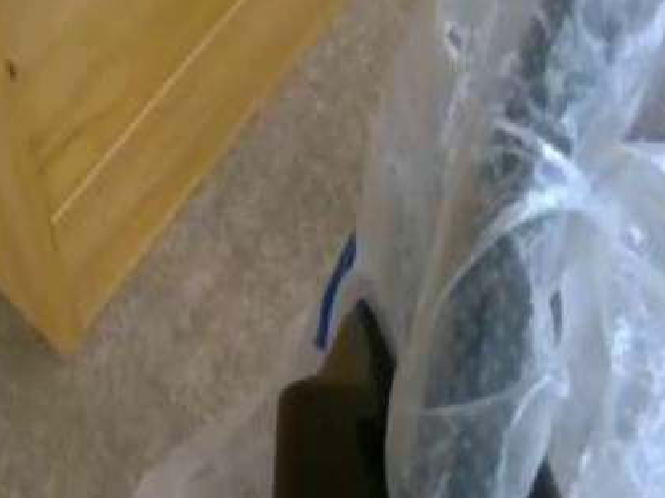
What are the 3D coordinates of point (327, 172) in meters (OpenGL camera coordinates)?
(-0.005, 0.040, -0.564)

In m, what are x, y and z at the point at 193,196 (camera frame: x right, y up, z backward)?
(-0.095, 0.026, -0.535)

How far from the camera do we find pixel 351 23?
0.605 m

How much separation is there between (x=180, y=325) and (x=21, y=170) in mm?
157

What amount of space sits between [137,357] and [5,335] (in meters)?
0.082

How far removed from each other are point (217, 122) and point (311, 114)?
8.4 centimetres

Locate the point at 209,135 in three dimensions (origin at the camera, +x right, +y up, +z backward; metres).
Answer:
(-0.081, 0.054, -0.517)

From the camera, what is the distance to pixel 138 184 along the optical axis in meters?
0.471

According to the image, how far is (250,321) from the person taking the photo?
50.6 centimetres

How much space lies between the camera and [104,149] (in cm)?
43.4

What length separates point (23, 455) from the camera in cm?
44.9

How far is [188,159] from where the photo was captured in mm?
510

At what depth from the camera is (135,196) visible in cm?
47.3

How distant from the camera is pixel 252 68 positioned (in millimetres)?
535

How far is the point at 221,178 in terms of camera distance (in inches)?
21.54
